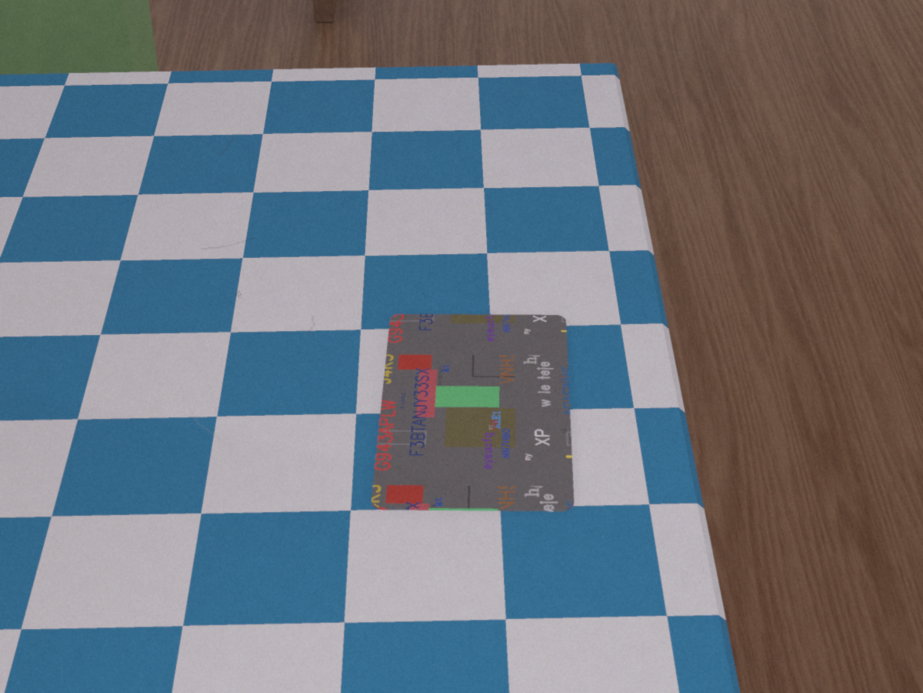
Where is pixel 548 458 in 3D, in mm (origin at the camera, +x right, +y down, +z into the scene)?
(24, 31, 436)

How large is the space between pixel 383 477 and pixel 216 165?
0.177m

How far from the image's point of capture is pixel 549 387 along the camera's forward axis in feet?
1.509

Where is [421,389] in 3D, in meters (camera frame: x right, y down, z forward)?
(-0.011, 0.012, 0.460)

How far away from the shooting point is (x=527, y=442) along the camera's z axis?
1.447ft

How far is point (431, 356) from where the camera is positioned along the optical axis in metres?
0.472

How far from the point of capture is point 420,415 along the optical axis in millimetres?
451

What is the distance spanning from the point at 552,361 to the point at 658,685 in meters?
0.124

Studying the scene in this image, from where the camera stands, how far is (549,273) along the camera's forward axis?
1.661 ft

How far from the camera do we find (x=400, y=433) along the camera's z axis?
0.445 m

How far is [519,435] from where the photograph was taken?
443 millimetres

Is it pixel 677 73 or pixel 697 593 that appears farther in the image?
pixel 677 73

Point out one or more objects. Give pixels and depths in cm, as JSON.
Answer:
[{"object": "card", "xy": [474, 414], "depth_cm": 45.1}]

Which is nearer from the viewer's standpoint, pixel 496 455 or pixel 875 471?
pixel 496 455

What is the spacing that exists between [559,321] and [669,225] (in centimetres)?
175.7

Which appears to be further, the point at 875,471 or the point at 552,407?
the point at 875,471

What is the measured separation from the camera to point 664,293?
2.087 metres

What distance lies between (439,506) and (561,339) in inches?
3.17
